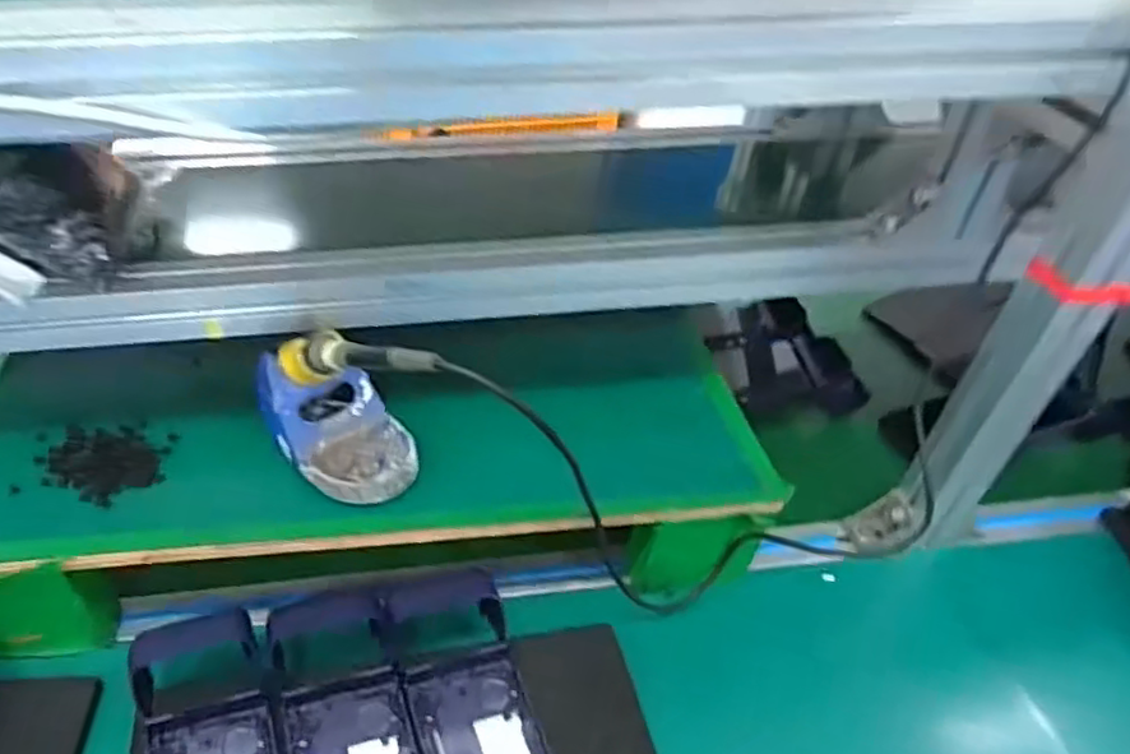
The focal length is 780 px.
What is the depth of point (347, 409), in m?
0.495
